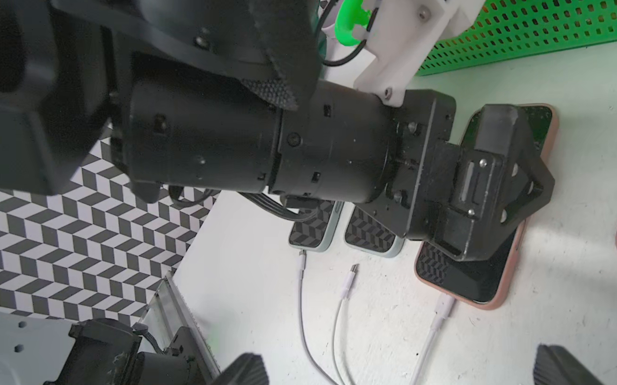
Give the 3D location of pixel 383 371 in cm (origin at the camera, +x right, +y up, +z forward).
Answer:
(5.7, -12.2, 22.9)

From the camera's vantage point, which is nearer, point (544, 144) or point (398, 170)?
point (398, 170)

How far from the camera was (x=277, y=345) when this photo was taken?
0.326 meters

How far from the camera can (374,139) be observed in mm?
149

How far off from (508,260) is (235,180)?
0.558 ft

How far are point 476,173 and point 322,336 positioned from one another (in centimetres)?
20.7

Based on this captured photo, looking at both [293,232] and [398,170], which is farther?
[293,232]

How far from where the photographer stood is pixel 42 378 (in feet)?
1.105

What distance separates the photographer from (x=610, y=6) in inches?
6.48

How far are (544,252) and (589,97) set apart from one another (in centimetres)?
10.8

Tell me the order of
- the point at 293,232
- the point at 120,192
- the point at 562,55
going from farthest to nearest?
the point at 120,192 > the point at 293,232 > the point at 562,55

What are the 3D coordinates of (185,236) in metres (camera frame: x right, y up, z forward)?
(-0.234, -0.080, 0.678)

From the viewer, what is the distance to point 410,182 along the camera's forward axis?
14.2 cm

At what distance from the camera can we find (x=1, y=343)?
327mm

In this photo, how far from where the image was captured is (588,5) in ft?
0.561

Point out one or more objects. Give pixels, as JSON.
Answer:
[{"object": "charging cable", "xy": [445, 305]}]

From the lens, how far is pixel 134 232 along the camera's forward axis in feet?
2.103

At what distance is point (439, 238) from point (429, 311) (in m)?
0.097
